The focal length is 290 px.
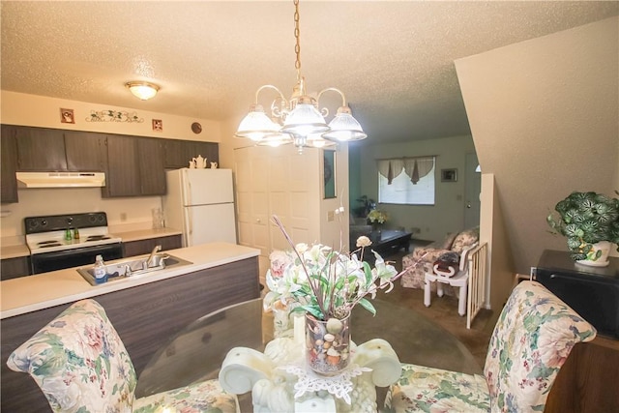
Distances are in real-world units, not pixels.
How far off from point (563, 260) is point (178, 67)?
3.10 m

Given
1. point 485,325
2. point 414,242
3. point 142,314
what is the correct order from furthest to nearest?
point 414,242 > point 485,325 > point 142,314

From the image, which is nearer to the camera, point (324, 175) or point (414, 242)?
point (324, 175)

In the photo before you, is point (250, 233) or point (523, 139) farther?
point (250, 233)

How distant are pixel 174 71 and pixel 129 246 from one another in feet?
6.97

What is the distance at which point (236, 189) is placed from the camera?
4.41 meters

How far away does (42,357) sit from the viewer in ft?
2.81

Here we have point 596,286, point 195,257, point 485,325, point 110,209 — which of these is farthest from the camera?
point 110,209

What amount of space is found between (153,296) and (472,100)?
2.89 meters

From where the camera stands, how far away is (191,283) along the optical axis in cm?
221

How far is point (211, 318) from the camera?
1907 mm

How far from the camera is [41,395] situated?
156cm

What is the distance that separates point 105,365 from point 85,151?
10.2ft

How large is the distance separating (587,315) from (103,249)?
4.08m

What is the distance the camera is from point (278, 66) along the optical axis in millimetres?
2268

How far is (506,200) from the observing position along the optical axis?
3.15 meters

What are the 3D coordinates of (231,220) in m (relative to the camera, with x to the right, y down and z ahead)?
(-1.12, 0.19, 4.14)

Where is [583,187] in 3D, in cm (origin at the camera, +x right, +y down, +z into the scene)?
(248, -18, 261)

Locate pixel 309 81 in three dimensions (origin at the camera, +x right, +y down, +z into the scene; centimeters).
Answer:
(0, -113, 262)

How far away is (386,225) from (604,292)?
18.5 ft

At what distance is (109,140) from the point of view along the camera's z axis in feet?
11.4

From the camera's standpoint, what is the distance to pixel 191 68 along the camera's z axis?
2291mm

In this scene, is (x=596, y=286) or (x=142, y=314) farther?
(x=142, y=314)
